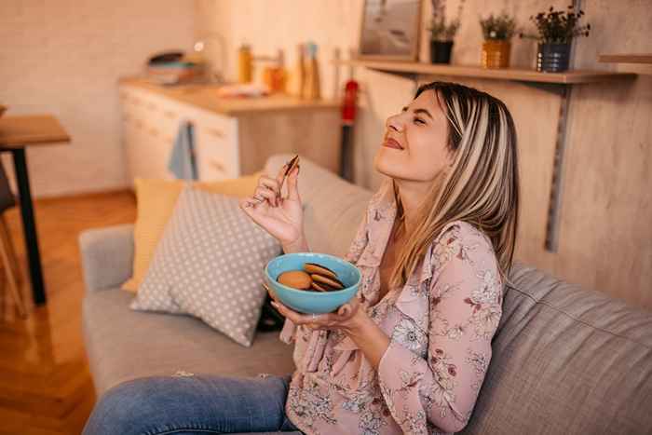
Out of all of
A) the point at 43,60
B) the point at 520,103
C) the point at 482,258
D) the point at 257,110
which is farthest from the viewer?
the point at 43,60

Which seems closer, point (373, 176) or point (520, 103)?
point (520, 103)

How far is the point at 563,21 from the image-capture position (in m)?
1.66

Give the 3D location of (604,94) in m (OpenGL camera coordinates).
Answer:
(0.79, 0.35, -1.68)

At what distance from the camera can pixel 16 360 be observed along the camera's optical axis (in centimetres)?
239

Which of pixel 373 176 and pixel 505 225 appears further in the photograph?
pixel 373 176

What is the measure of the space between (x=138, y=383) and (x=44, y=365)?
1.39m

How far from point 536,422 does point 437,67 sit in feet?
4.44

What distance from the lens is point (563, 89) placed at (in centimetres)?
178

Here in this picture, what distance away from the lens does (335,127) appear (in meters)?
2.95

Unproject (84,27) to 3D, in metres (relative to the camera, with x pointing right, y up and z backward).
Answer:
(-1.89, 1.48, -4.61)

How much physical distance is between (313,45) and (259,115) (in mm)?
619

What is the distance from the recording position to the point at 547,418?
3.19 ft

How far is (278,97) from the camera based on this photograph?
3252 millimetres

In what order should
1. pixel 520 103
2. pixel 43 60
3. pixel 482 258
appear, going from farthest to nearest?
1. pixel 43 60
2. pixel 520 103
3. pixel 482 258

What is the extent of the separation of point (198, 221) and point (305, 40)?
70.8 inches

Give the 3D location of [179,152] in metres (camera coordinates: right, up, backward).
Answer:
(-0.83, 0.37, -3.36)

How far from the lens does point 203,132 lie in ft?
10.2

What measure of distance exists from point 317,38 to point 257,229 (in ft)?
5.70

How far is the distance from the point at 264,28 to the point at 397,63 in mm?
1766

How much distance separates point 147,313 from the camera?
1887 mm

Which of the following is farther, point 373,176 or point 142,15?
point 142,15

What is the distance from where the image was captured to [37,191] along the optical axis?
470cm
